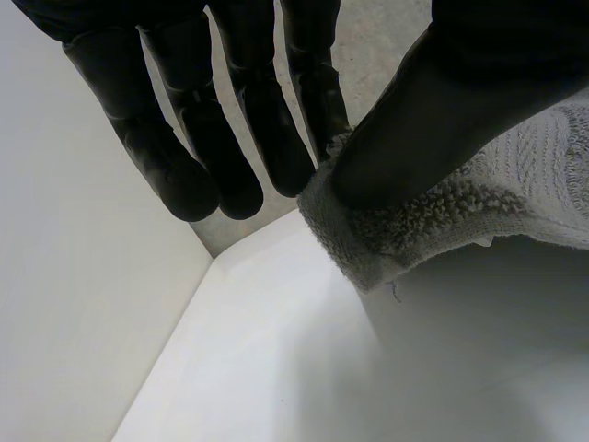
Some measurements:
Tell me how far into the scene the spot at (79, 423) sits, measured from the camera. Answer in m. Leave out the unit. 0.297
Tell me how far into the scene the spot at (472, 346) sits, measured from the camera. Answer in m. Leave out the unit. 0.178
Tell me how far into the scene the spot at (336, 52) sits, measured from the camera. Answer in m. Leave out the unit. 0.613
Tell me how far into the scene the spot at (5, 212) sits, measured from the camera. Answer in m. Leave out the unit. 0.336
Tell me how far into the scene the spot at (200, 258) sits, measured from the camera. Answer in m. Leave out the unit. 0.654
